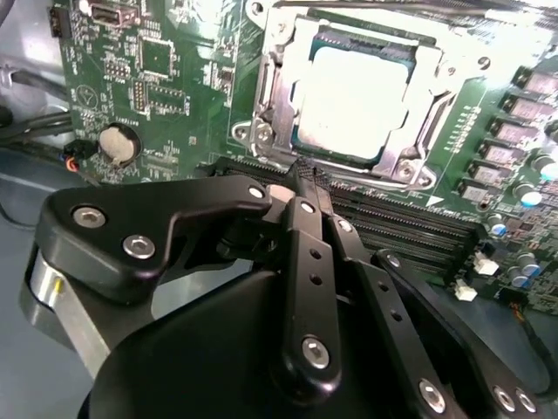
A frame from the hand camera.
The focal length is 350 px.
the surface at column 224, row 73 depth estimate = 6.3 inches
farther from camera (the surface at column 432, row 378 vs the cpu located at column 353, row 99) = the cpu located at column 353, row 99
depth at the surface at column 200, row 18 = 5.9 inches
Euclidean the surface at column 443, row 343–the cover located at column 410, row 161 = 3.6 inches
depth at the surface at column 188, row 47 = 6.2 inches
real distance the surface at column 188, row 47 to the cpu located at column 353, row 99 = 3.1 inches
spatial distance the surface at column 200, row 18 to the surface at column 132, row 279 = 5.0 inches
